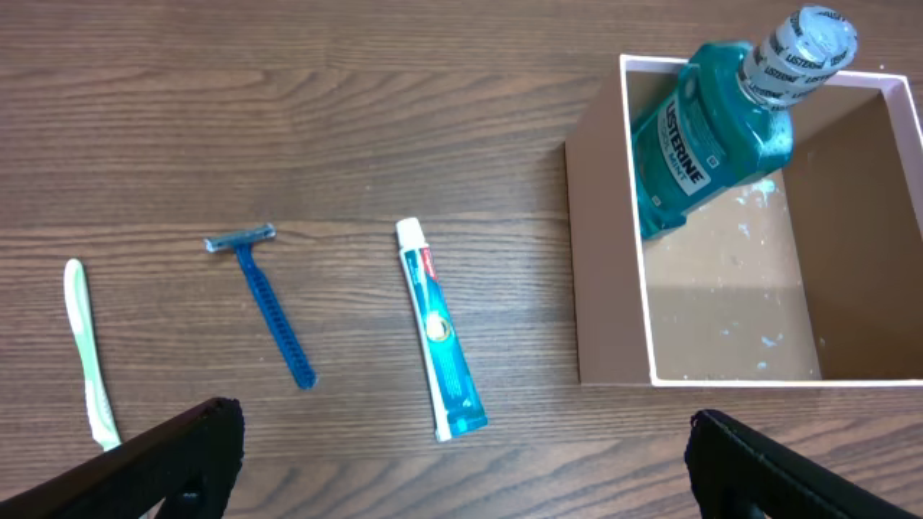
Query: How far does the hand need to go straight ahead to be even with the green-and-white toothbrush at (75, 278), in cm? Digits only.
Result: 18.8
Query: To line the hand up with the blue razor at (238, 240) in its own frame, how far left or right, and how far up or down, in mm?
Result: left by 146 / down by 50
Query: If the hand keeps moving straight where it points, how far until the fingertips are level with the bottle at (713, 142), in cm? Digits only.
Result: 17.4
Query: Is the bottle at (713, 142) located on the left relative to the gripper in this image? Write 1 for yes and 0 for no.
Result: 0
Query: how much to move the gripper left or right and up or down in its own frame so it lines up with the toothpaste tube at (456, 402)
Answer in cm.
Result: left by 0.3 / down by 13.9
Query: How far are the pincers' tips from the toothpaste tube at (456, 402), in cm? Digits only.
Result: 20.9
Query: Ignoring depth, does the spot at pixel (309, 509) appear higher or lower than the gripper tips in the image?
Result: lower
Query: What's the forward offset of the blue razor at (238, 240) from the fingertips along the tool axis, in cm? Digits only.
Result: 20.8
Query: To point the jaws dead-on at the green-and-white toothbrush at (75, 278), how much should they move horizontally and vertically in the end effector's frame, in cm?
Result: left by 24.6 / down by 6.8
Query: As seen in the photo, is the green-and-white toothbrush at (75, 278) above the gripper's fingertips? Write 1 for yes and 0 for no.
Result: 1
